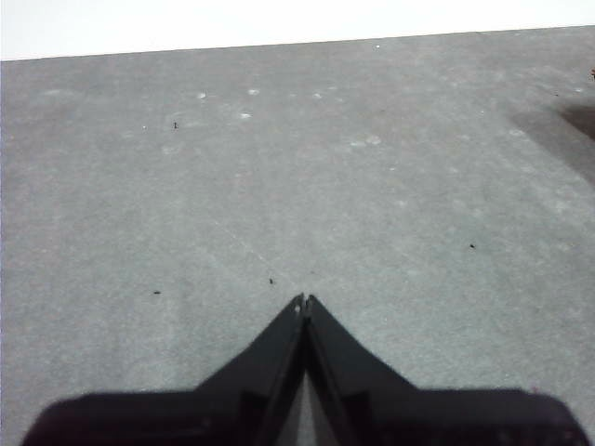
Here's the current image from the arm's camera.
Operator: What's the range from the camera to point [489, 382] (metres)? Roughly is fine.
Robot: about 0.22 m
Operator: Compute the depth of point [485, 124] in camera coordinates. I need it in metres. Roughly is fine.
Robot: about 0.46 m
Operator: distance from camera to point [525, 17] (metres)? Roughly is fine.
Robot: about 0.77 m
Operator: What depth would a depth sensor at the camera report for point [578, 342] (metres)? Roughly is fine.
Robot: about 0.24 m
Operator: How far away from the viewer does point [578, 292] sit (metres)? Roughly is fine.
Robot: about 0.27 m
